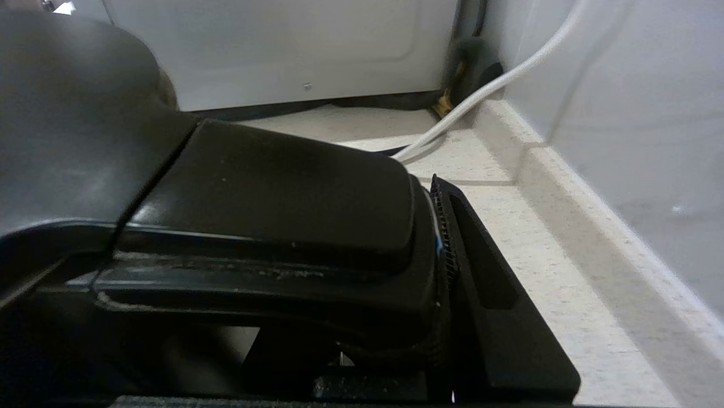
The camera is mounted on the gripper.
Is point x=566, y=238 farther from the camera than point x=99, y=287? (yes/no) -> Yes
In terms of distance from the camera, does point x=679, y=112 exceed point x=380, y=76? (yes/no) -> No
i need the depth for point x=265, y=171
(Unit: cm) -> 6.6 centimeters
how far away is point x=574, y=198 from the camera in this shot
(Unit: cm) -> 27.5 centimeters
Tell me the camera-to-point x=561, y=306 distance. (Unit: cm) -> 25.6 centimeters
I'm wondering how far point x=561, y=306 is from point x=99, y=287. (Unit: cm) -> 27.6 centimeters
